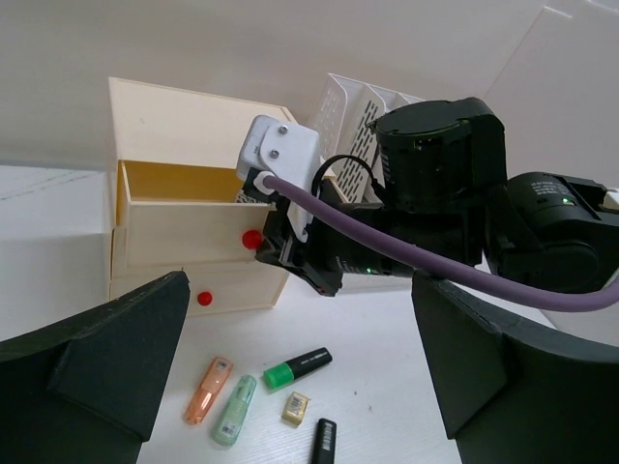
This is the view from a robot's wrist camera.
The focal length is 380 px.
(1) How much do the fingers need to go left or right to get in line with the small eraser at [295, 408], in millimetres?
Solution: 14 mm to the left
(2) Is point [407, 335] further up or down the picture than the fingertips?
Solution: down
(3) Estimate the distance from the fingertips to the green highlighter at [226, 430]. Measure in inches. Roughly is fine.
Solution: 13 in
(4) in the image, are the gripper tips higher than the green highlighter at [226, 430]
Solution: yes
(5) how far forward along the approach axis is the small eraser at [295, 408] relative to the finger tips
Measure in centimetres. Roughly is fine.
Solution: 4 cm
